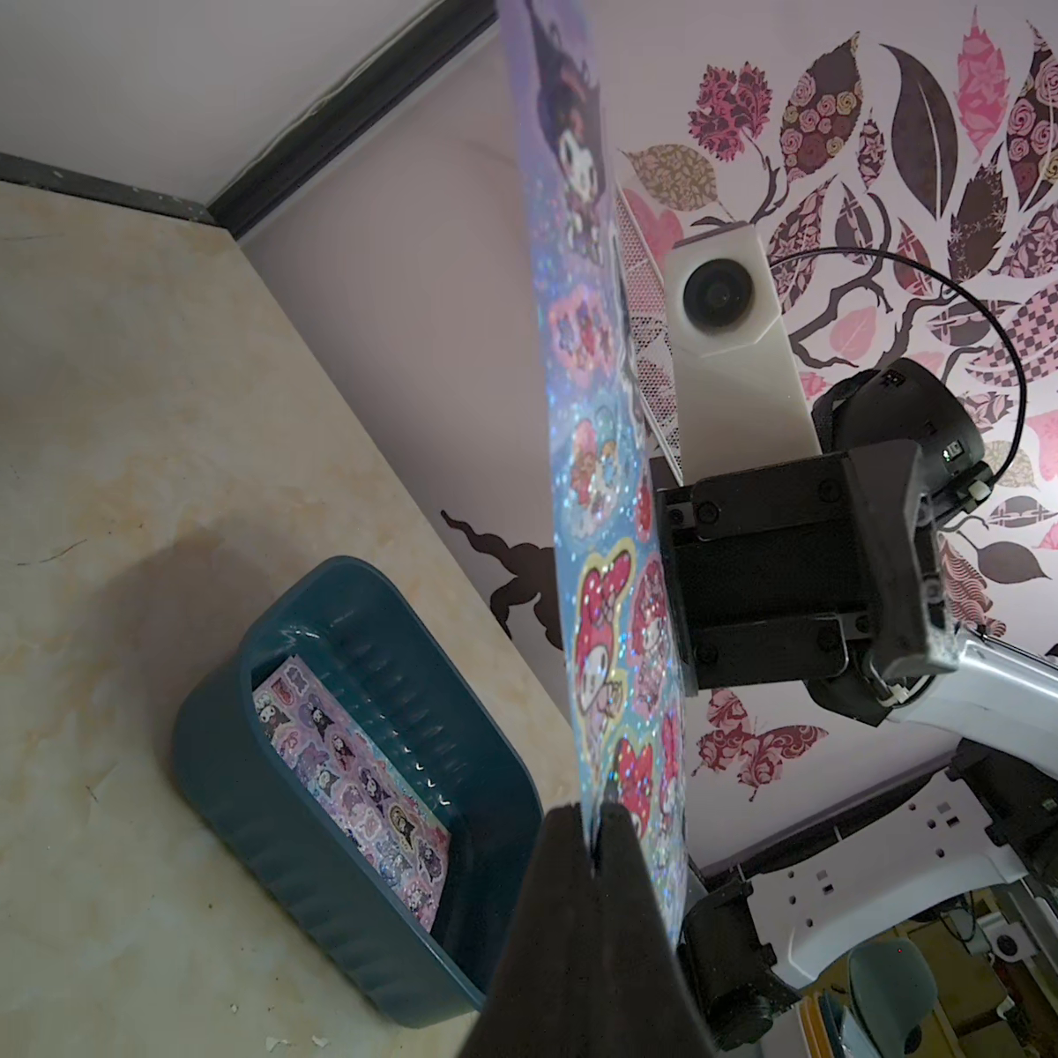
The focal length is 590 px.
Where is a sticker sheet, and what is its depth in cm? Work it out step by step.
Pixel: (316, 736)
Opposite edges: (267, 680), (442, 886)
Size in the image = √((442 − 267)² + (886 − 680)²) = 270 px
Actual size ≈ 17.3 cm
Distance = focal length × actual size ÷ size in the image = 590 × 17.3 ÷ 270 = 37.8 cm
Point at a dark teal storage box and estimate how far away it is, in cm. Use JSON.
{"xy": [346, 622], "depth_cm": 40.8}
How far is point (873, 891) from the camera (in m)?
0.441
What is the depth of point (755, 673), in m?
0.202
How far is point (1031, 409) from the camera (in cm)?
69.0
